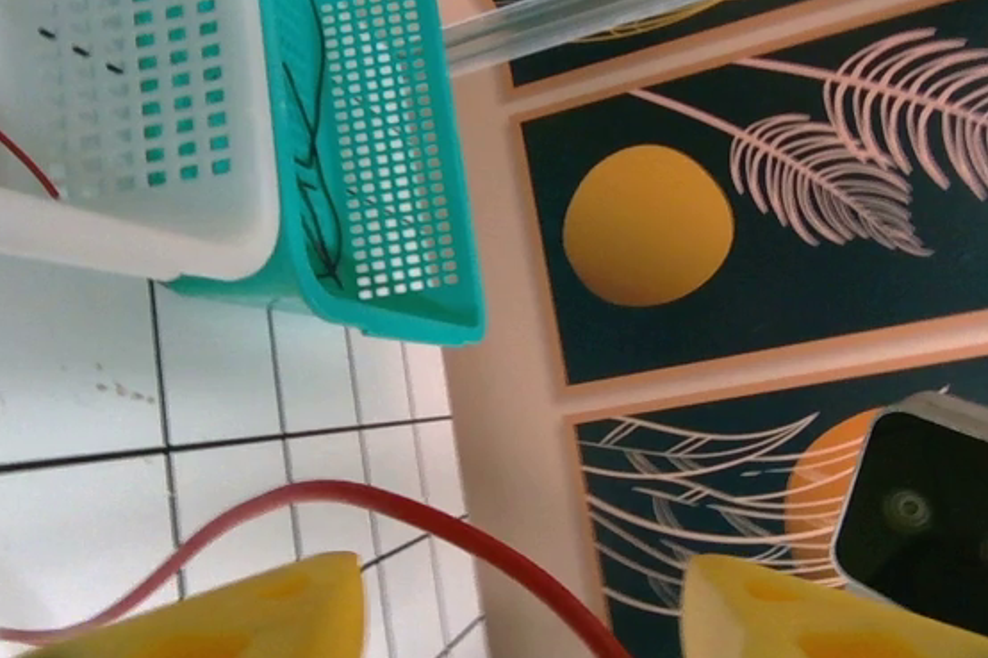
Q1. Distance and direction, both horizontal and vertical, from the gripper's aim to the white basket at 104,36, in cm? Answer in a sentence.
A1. To center the white basket on the tool axis, the gripper moves 17.8 centimeters left and 5.2 centimeters up.

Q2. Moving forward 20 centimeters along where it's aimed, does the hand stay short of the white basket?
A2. yep

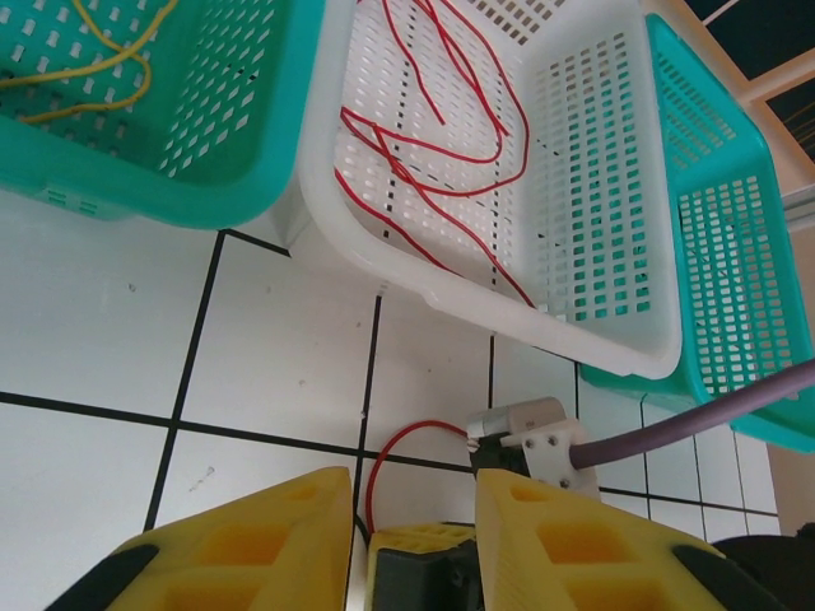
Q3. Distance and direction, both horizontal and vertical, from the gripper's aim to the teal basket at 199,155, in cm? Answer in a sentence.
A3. To center the teal basket at 199,155 on the tool axis, the gripper moves 8.4 centimeters left and 3.8 centimeters up.

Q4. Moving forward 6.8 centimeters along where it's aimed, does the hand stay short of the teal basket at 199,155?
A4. yep

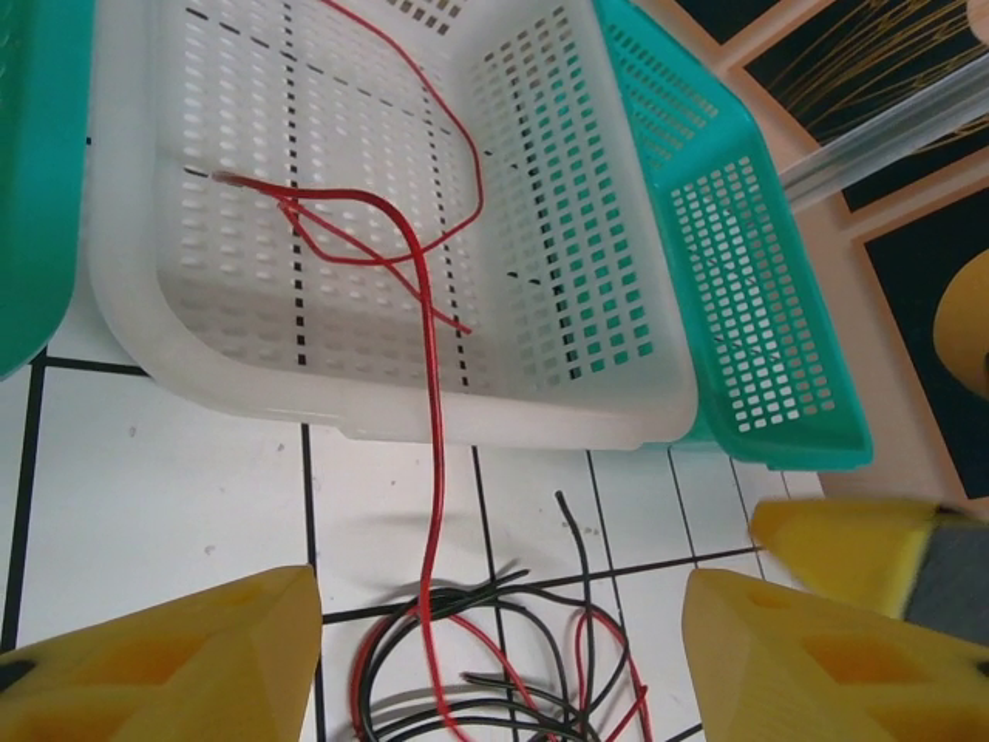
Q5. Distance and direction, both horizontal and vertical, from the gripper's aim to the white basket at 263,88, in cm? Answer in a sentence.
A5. To center the white basket on the tool axis, the gripper moves 12.3 centimeters left and 6.5 centimeters up.

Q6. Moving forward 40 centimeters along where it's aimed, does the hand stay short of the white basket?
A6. nope

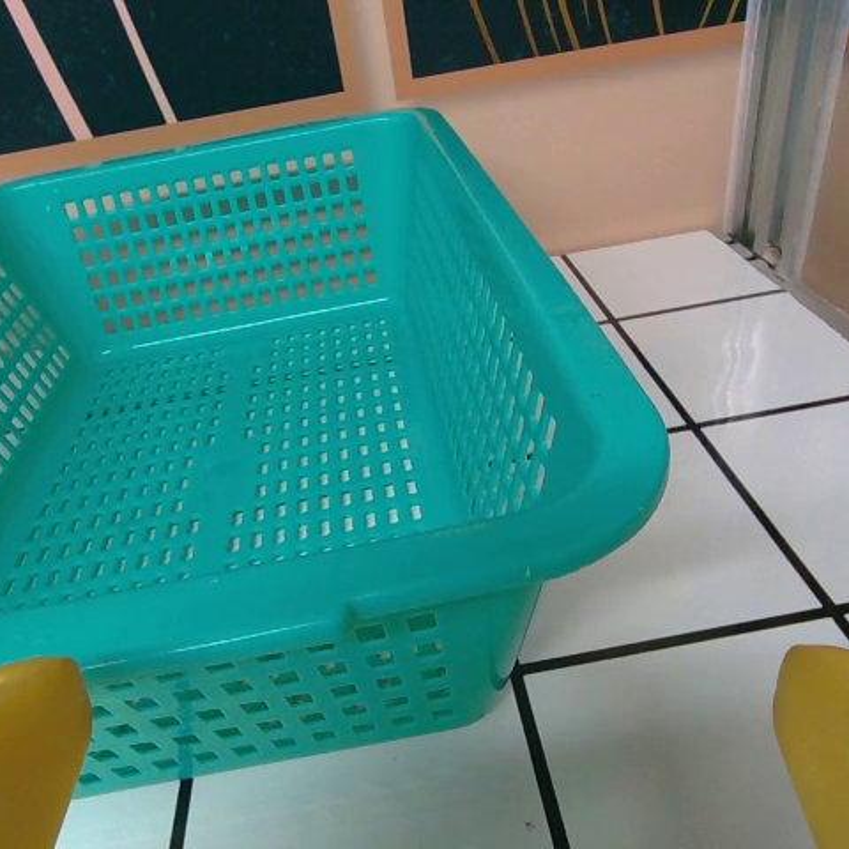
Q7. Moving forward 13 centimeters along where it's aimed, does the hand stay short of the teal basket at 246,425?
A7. yep

